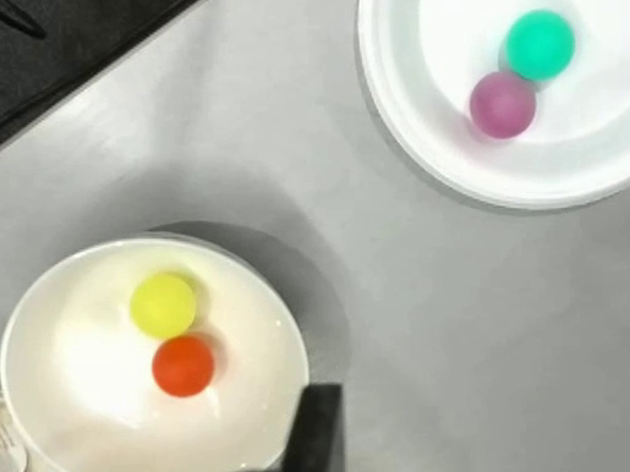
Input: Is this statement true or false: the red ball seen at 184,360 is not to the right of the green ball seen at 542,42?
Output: True.
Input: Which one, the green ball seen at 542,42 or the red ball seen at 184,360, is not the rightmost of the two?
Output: The red ball.
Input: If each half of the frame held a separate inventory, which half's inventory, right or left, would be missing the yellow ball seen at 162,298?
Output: Right.
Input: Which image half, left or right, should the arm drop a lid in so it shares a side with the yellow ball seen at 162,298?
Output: Left.
